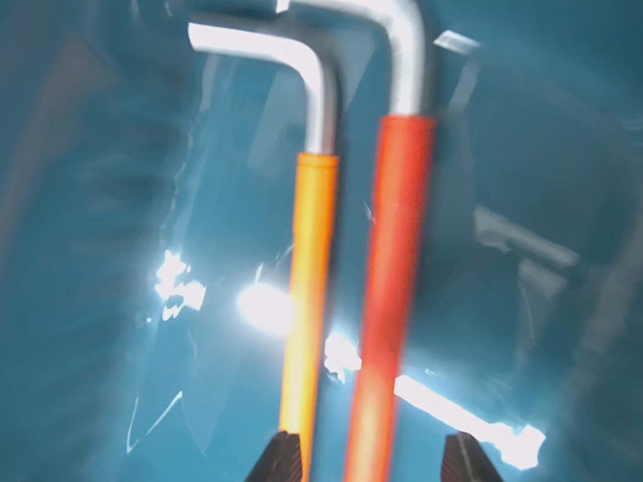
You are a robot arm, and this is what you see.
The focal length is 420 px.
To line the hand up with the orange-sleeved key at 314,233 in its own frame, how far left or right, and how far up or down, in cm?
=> Left: 1.9 centimetres, up: 2.4 centimetres.
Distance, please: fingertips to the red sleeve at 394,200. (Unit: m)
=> 0.056 metres.
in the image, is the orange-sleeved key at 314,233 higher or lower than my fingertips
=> Higher.
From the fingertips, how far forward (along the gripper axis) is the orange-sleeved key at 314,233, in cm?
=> 4.6 centimetres.
